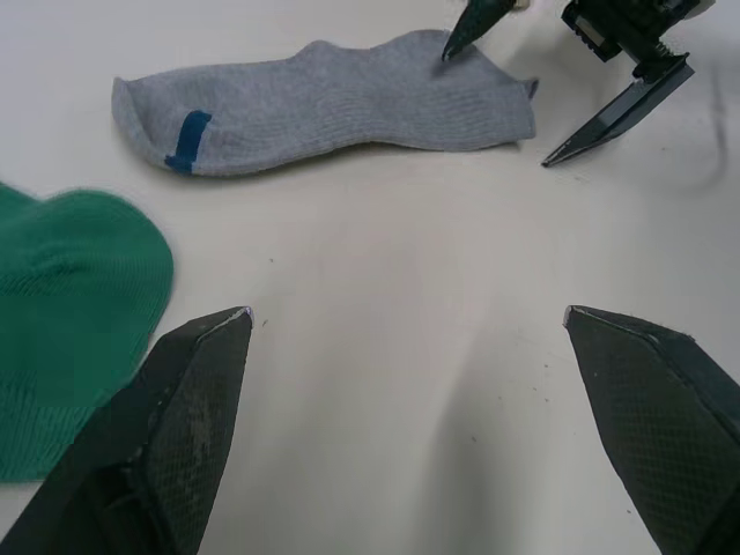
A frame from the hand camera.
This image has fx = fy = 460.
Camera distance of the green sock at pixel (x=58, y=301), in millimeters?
125 mm

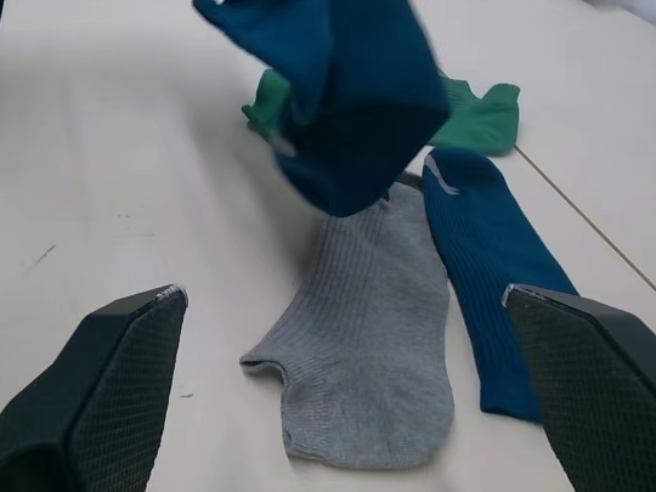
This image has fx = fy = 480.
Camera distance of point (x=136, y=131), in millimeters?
330 mm

